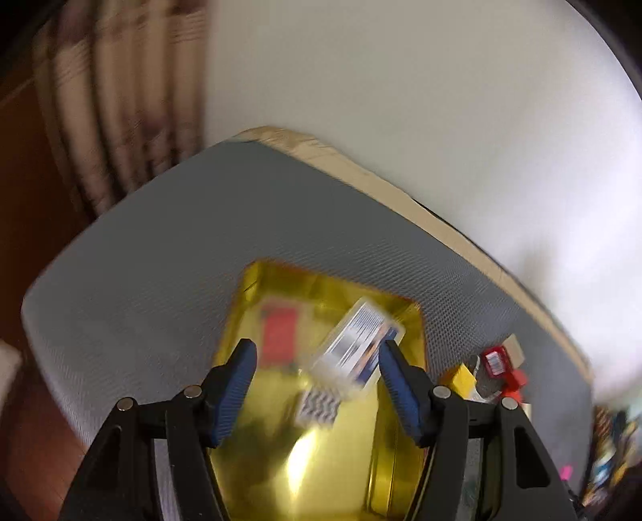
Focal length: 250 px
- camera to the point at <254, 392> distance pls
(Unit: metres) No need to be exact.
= 0.19
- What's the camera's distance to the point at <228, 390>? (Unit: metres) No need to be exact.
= 0.08
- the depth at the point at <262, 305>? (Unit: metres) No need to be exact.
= 0.23
